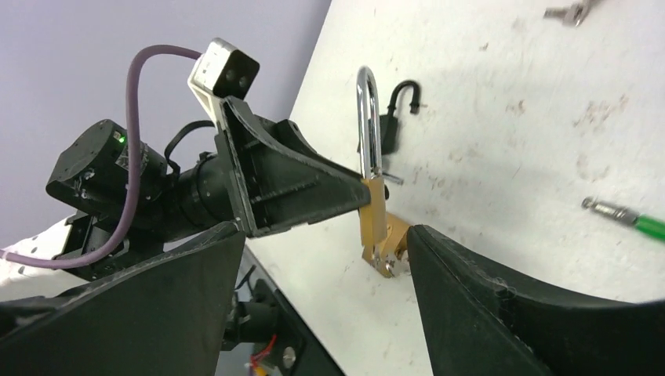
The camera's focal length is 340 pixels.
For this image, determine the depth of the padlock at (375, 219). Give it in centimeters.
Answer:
Close to 23.2 cm.
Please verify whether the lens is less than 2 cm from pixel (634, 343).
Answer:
No.
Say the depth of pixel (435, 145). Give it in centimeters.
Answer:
Maybe 39.9 cm.
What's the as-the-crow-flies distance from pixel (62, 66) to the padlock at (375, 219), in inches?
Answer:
The distance is about 25.5 in.
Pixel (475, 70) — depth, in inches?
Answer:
Around 15.0 in.
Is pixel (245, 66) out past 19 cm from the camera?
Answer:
Yes.
